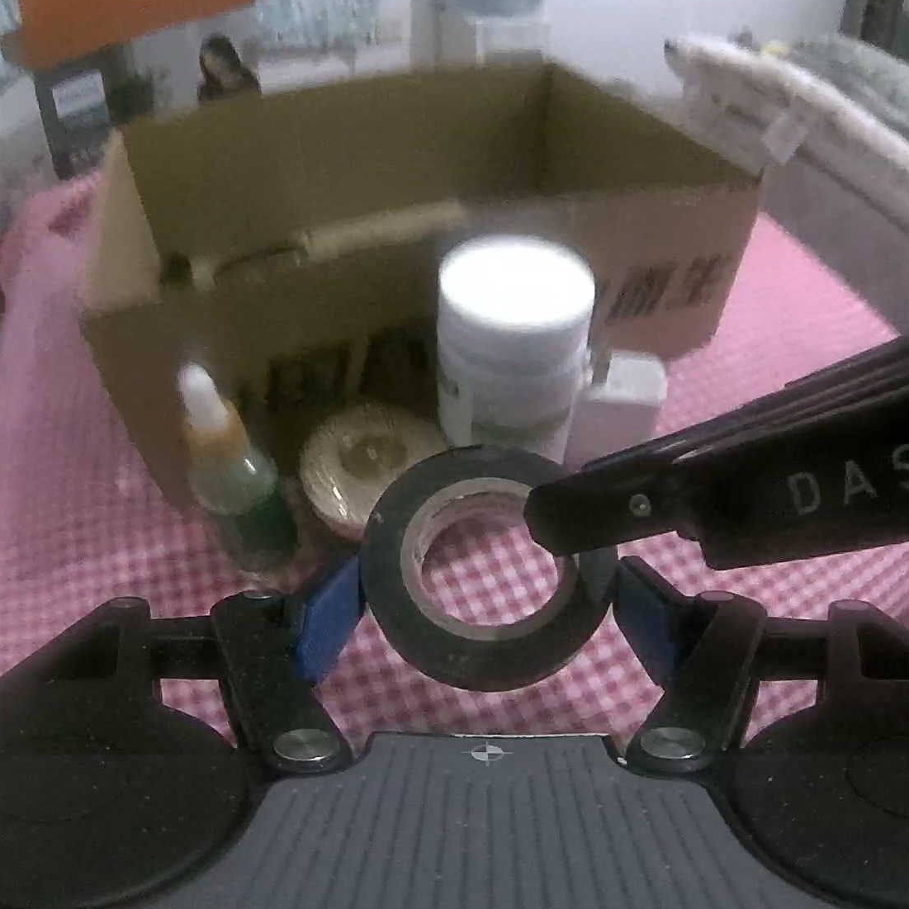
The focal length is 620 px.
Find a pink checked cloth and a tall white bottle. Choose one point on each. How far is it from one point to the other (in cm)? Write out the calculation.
Pink checked cloth: pixel (76, 521), depth ≈ 24.5 cm
Tall white bottle: pixel (512, 339), depth ≈ 18.8 cm
Gap in the image plane ≈ 21.5 cm
Depth gap = 24.5 − 18.8 = 5.7 cm
Total distance = √(gap in the image plane² + depth gap²) = √(21.5² + 5.7²) = 22.2 cm
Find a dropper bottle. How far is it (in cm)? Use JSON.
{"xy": [233, 488], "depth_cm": 20.1}
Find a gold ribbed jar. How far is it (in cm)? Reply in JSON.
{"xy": [365, 471], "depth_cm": 22.5}
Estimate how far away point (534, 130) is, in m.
0.428
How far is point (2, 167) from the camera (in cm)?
123.9
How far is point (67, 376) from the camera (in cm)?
30.5
